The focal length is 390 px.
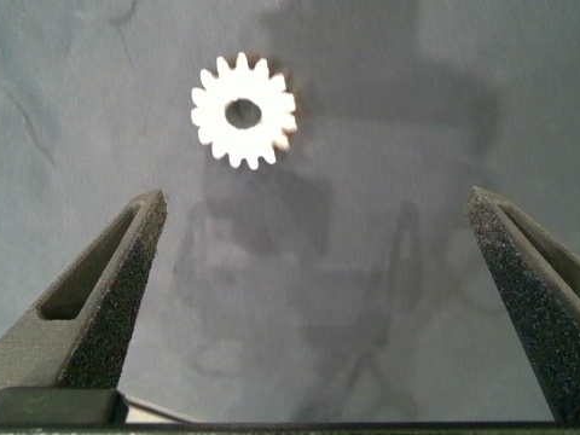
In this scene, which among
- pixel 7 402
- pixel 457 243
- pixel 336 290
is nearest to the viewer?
pixel 7 402

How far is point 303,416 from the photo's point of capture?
0.854ft

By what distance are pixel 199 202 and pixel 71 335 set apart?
5.14 inches

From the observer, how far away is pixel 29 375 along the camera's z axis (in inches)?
2.57

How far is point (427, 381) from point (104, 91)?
9.27 inches

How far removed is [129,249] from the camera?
0.320ft

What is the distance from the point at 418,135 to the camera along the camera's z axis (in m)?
0.17

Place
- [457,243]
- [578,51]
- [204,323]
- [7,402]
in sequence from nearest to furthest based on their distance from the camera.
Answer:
1. [7,402]
2. [578,51]
3. [457,243]
4. [204,323]

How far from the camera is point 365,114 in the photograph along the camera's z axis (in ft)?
0.56

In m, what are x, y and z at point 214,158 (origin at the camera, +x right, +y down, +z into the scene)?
(-0.036, -0.028, 0.188)

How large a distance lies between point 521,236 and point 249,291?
150mm

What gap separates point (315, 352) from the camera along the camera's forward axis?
0.23 m

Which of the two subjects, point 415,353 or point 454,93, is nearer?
point 454,93

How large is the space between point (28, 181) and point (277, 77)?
0.495ft

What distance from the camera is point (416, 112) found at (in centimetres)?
16.8

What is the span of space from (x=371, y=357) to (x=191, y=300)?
111 mm

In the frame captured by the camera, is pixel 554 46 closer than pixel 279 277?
Yes

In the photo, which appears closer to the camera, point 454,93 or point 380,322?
point 454,93

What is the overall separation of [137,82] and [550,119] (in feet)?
0.58

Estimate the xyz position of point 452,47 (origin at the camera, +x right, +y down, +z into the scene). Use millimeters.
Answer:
(64, -67, 156)

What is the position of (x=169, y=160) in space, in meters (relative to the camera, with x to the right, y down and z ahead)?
(-0.059, -0.028, 0.191)

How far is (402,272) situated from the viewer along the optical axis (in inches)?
8.03

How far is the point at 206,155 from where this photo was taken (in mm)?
188
